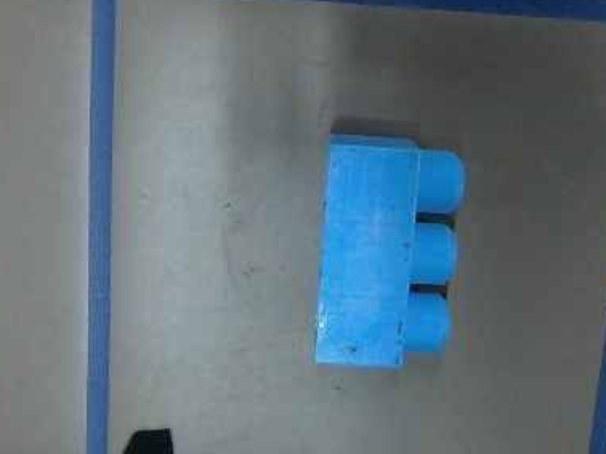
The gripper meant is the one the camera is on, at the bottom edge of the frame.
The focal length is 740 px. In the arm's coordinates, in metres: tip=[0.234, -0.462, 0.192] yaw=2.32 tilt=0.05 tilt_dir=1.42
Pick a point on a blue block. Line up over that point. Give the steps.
Blue block: at (383, 270)
Where the gripper would land: (367, 257)
Error right in the picture ≈ 0.007 m
Error up in the picture ≈ -0.005 m
Picture right, in the arm's axes = (cos(yaw), sin(yaw)) = (cos(2.32), sin(2.32)) = (-0.681, 0.732)
Picture up, in the arm's axes = (-sin(yaw), cos(yaw)) = (-0.732, -0.681)
Move = error right × picture right + error up × picture up = 0.007 × (-0.681, 0.732) + (-0.005) × (-0.732, -0.681) = (-0.001, 0.009) m
Goal = tip + move = (0.234, -0.462) + (-0.001, 0.009) = (0.233, -0.453) m
Length of the move = √((-0.001)² + 0.009²) = 0.009 m
Lined up already (within 0.02 m)? 0.009 < 0.02, so yes
